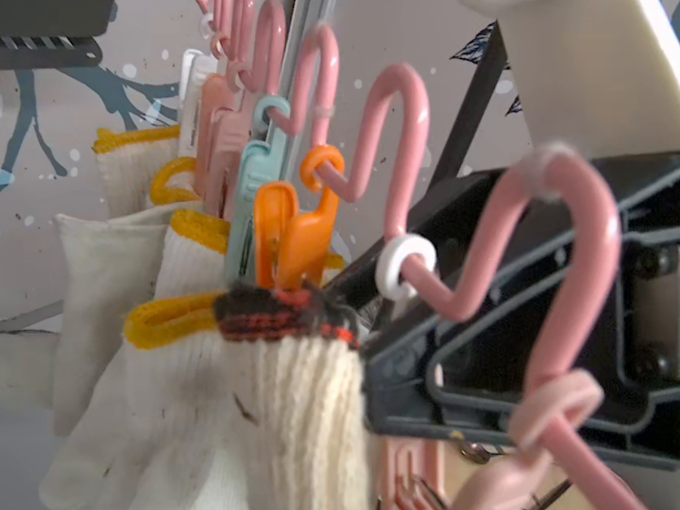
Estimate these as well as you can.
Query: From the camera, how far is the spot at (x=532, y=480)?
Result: Close to 0.088 m.
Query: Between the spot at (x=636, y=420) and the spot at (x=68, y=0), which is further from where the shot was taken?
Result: the spot at (x=68, y=0)
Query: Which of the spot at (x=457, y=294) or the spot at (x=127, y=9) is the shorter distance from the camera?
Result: That would be the spot at (x=457, y=294).
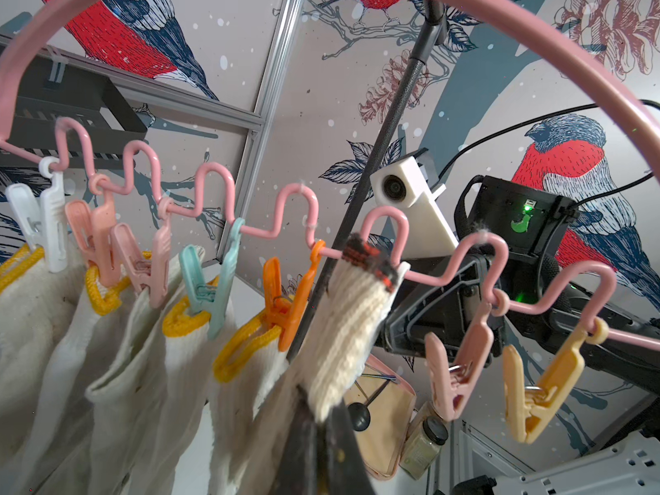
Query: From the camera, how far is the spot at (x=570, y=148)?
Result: Close to 0.534 m.
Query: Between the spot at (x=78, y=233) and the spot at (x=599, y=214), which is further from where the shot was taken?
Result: the spot at (x=599, y=214)
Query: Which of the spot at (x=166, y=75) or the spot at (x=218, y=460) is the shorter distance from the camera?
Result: That would be the spot at (x=218, y=460).
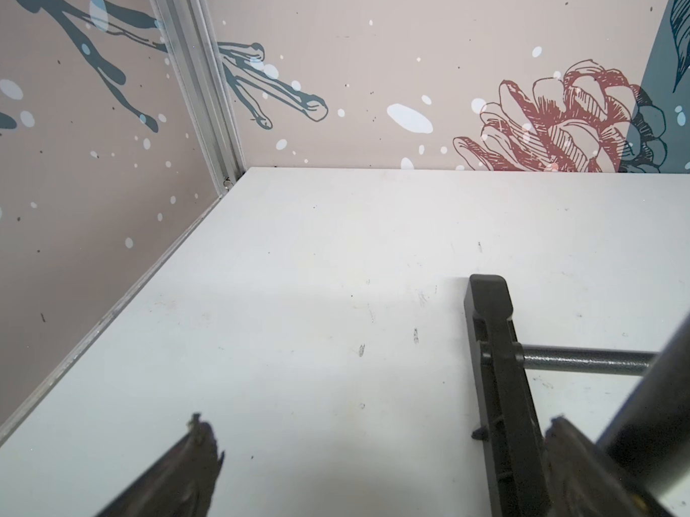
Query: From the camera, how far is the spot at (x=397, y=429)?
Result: Close to 0.198 m.
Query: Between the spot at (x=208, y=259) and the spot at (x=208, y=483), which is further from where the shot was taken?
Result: the spot at (x=208, y=259)
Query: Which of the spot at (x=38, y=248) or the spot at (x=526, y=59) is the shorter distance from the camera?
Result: That would be the spot at (x=38, y=248).
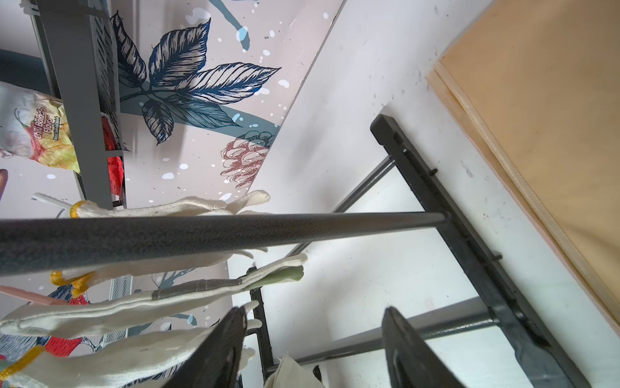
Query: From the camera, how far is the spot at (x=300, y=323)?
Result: Close to 0.477 m.
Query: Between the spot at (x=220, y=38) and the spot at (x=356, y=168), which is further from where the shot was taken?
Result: the spot at (x=220, y=38)
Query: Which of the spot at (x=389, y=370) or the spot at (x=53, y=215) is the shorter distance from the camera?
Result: That would be the spot at (x=389, y=370).
